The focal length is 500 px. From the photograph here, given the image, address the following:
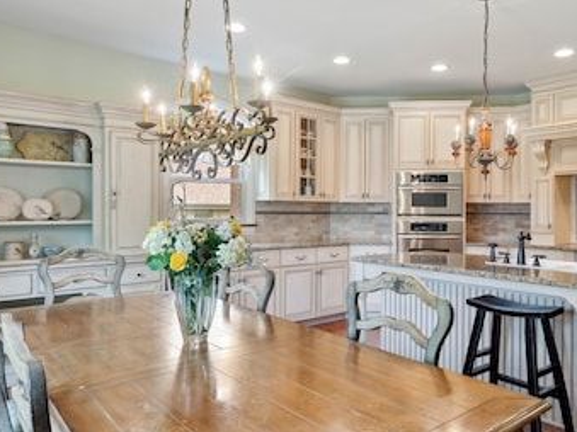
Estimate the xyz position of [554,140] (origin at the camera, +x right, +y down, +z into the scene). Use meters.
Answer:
(2.68, -0.76, 4.91)

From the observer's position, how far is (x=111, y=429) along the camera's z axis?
1182 mm

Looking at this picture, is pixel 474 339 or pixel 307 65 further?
pixel 307 65

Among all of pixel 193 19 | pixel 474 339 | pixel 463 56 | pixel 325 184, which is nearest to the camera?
pixel 474 339

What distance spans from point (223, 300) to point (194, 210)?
2.53 metres

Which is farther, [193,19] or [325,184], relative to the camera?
[325,184]

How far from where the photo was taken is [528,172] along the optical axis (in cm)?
545

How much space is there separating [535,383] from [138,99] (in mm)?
3796

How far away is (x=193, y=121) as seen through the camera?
224cm

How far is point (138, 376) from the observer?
1.54 metres

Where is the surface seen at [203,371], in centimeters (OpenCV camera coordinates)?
(-27, 50, 160)

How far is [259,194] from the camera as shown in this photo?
534 cm

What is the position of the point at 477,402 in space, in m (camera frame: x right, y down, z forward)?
(0.51, 0.50, 1.31)

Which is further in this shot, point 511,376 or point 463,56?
point 463,56

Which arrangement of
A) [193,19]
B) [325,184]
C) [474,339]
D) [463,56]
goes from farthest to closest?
1. [325,184]
2. [463,56]
3. [193,19]
4. [474,339]

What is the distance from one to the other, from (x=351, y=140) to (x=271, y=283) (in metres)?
3.66

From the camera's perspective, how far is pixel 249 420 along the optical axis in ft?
4.03

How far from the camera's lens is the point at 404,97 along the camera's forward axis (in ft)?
19.5

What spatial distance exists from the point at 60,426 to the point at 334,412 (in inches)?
26.8

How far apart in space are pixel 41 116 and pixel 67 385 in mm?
2805

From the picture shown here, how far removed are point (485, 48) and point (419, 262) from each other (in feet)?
6.85

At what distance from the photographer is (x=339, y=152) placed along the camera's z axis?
5825 mm

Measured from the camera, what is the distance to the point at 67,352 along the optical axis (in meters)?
1.78
